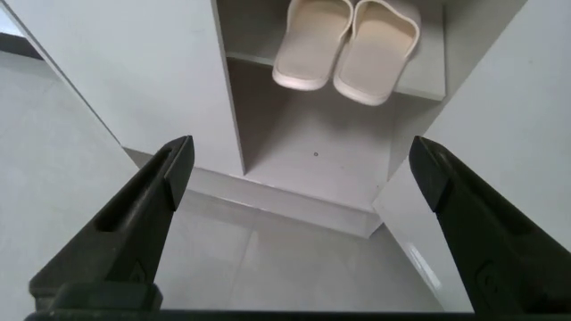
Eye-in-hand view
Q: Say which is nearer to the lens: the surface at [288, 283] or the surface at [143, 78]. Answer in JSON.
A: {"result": "surface at [143, 78]"}
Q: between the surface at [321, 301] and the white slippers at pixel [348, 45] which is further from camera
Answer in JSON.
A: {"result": "surface at [321, 301]"}
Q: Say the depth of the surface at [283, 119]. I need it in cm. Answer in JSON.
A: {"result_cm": 60.0}
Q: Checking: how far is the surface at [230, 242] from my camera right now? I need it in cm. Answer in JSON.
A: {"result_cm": 63.3}
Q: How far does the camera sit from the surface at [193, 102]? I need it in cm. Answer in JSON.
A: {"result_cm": 39.0}
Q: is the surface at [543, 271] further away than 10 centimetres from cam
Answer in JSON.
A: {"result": false}
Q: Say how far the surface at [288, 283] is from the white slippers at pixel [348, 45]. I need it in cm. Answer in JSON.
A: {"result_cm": 46.3}
